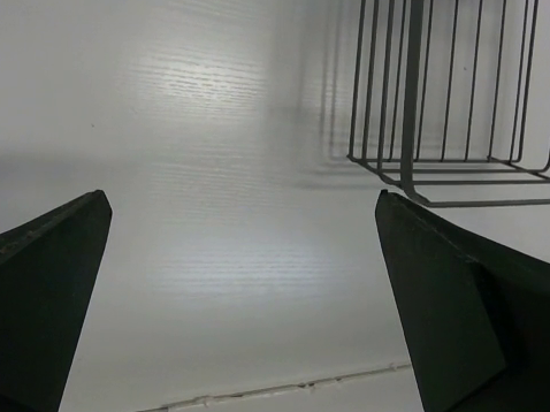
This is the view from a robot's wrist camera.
fingertip plane to the rack near (478, 112):
22.7 cm
left or right the rack near (478, 112):
right
